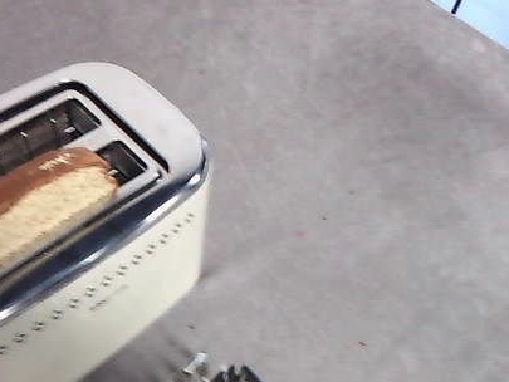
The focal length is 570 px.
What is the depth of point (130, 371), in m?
0.520
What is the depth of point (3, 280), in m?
0.354
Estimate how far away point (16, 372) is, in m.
0.405
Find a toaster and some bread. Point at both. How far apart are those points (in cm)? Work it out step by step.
Toaster: at (4, 339), depth ≈ 36.3 cm
Bread: at (32, 204), depth ≈ 34.9 cm
Difference in the image plane ≈ 8.8 cm
Depth difference = 36.3 - 34.9 = 1.4 cm
Total distance = sqrt(difference in the image plane^2 + depth difference^2) = sqrt(8.8^2 + 1.4^2) = 8.9 cm
